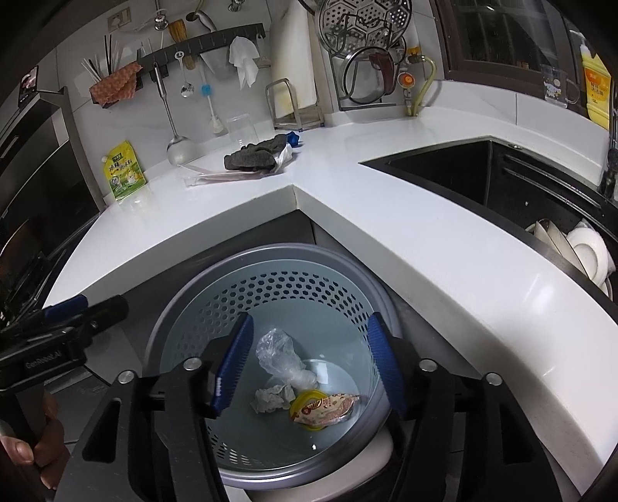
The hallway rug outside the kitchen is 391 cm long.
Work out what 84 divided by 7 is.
84 divided by 7 is 12.
Need depth of the spot at (272, 398) from the camera. [cm] Answer in a sentence.
The spot at (272, 398) sits 34.1 cm from the camera.
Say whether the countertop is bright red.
No, the countertop is white.
The black sink at (463, 174) is how far from the camera, in cm? Answer in a sentence.
In this image, the depth of the black sink at (463, 174) is roughly 37.3 cm.
distance from camera to the yellow lid at (305, 402), in cm? Answer in a sentence.
The yellow lid at (305, 402) has a depth from the camera of 36.1 cm.
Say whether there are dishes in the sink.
Yes, there are.
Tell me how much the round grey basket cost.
Can't tell from the photo.
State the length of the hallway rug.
391 cm.
Estimate depth: the spot at (328, 409). [cm] Answer in a sentence.
The z-distance from the camera to the spot at (328, 409) is 33.4 cm.
